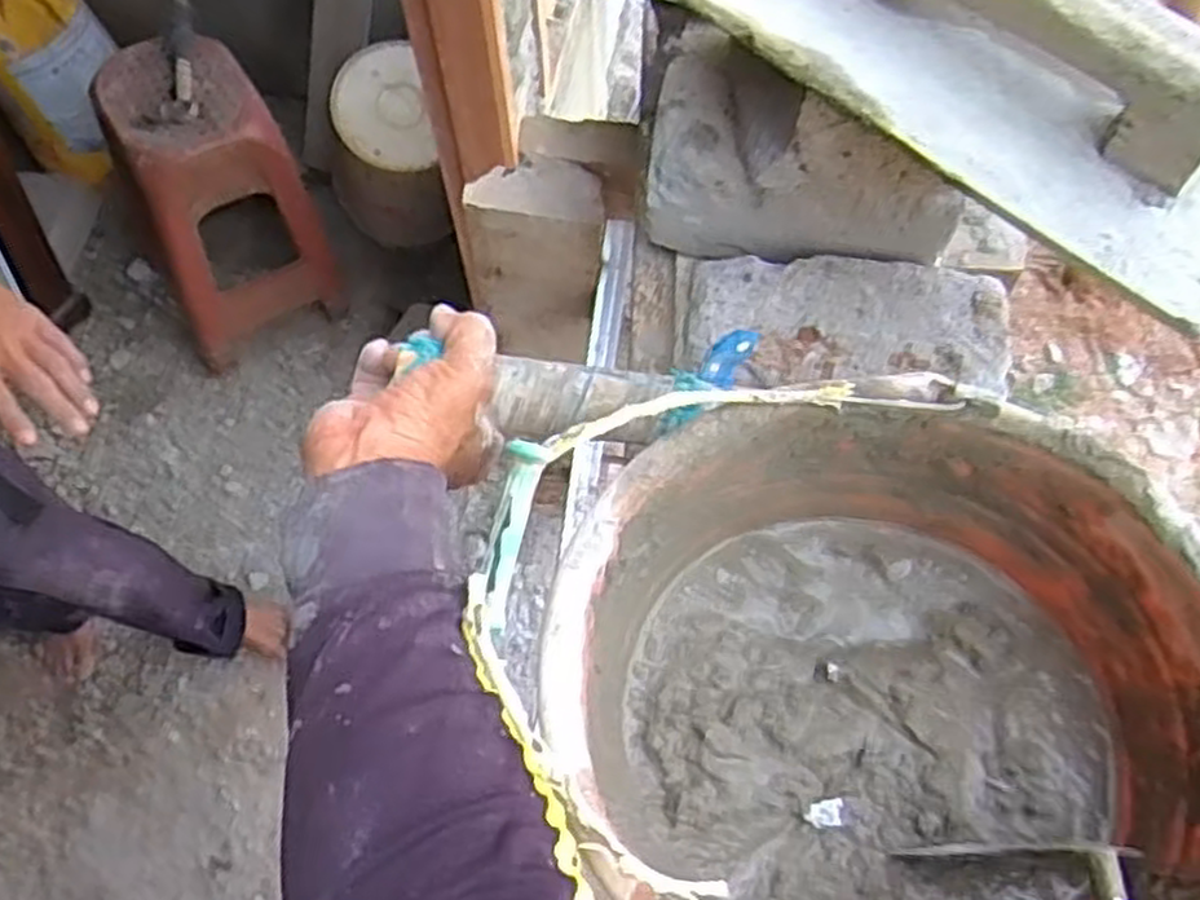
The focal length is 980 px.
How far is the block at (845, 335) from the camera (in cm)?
63.3
